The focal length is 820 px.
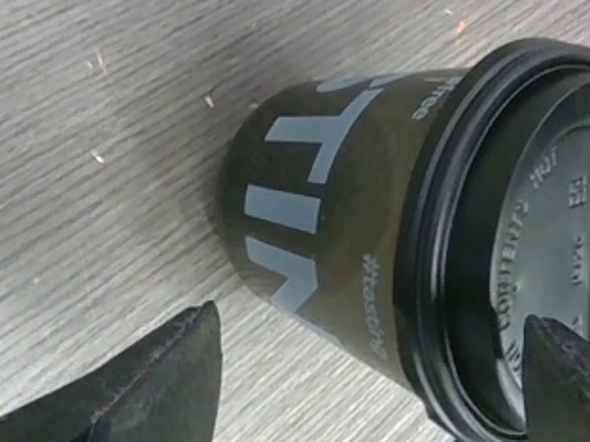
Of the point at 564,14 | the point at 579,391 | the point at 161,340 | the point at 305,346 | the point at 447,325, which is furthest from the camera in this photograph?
the point at 564,14

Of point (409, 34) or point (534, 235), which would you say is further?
point (409, 34)

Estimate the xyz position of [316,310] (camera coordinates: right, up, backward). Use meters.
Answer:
(0.005, -0.020, -0.186)

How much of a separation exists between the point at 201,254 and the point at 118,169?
35 millimetres

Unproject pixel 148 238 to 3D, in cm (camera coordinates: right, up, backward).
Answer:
(-3.8, -0.5, -21.9)

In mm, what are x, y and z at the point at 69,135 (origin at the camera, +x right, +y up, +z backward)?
(-53, 20, -201)

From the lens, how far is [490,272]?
14.3 centimetres

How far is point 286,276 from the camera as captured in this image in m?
0.195

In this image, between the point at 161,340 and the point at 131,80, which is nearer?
the point at 161,340

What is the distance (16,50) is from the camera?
0.622ft

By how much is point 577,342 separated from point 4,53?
13.9 centimetres

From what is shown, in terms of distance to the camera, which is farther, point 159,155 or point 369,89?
point 159,155

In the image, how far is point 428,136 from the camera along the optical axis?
0.496ft

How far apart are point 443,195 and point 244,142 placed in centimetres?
8.5

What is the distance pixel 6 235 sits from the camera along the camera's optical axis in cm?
19.6

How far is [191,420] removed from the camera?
0.417 feet

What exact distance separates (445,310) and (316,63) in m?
0.116

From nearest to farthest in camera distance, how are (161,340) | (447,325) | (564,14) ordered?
1. (161,340)
2. (447,325)
3. (564,14)

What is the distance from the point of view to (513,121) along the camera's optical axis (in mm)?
148

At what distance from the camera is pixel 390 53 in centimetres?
26.3

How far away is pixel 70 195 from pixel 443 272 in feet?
0.325

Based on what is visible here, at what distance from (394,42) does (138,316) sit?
0.387ft

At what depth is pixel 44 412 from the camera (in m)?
0.098
